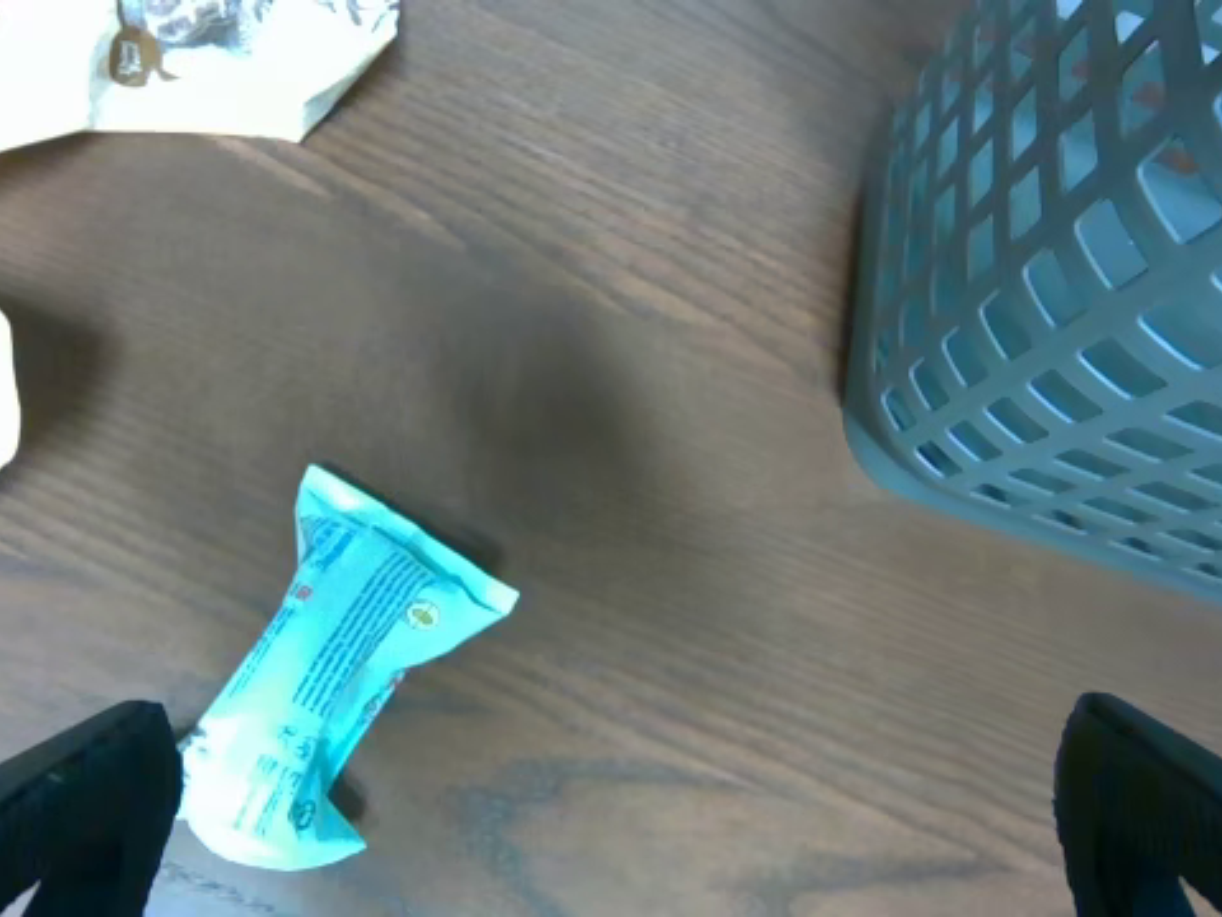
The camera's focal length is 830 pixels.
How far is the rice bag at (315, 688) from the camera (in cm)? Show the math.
Physical span ≈ 11.3 cm
Edge pixels: (214, 852), (416, 527)
Span in the image = sqrt((416 - 214)^2 + (852 - 527)^2) = 383 px
Distance from the camera = focal length * physical span / span in the image = 830 * 11.3 / 383 = 24.5 cm
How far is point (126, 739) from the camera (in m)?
0.089
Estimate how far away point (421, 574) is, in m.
0.268
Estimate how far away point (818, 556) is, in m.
0.348
